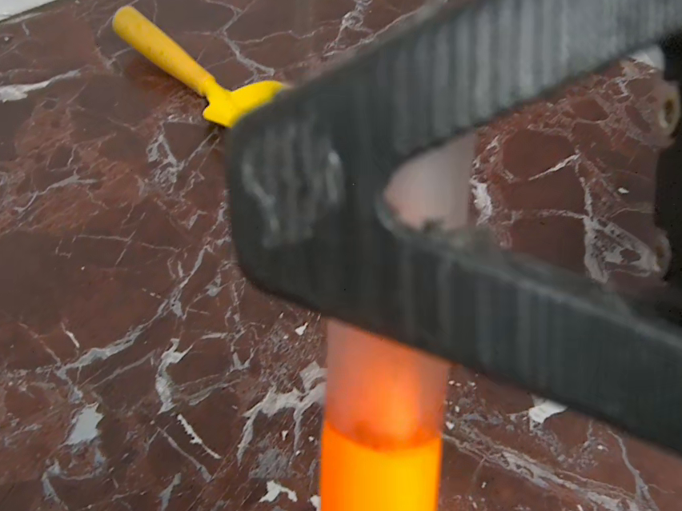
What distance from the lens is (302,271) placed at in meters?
0.051

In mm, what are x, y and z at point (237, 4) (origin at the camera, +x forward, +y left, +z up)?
(558, 102, 233)

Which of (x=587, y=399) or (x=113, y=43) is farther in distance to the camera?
(x=113, y=43)

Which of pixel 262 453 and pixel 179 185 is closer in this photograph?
pixel 262 453

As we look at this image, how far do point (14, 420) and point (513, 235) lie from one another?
1.020 feet

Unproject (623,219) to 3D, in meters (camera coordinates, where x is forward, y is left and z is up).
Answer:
(0.387, -0.208, 0.024)

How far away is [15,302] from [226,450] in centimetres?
15.4

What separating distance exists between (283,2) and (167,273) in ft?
1.128

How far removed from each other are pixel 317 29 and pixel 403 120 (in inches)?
20.74

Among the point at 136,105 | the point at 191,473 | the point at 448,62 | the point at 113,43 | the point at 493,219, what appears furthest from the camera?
the point at 113,43

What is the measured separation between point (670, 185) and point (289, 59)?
456mm

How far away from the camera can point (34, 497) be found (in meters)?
0.250

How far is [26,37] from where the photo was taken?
497 millimetres

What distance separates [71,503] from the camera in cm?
24.9

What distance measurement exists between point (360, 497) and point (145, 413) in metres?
0.243

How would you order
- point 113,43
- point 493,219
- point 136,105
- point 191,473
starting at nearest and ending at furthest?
point 191,473
point 493,219
point 136,105
point 113,43

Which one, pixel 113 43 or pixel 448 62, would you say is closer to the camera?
pixel 448 62

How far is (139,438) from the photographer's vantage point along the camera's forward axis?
0.269 metres

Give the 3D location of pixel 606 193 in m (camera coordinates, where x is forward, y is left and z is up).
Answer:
(0.403, -0.204, 0.044)

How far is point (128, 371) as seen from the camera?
293 mm

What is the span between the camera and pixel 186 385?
289mm

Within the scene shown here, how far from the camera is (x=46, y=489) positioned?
9.97 inches

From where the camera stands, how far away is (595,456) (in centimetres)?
27.1
